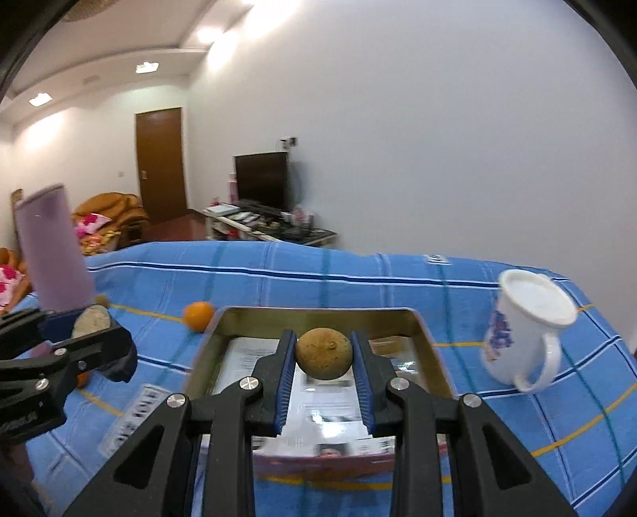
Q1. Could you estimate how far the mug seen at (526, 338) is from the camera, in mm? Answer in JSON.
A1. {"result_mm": 155}

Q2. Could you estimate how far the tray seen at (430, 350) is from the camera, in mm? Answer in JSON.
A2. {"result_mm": 193}

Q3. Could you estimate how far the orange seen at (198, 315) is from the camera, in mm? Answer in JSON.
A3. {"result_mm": 253}

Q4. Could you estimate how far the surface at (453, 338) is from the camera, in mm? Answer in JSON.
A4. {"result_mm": 251}

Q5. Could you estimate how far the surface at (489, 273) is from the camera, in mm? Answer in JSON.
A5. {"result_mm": 283}

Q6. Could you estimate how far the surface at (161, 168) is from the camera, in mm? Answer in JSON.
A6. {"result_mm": 3292}

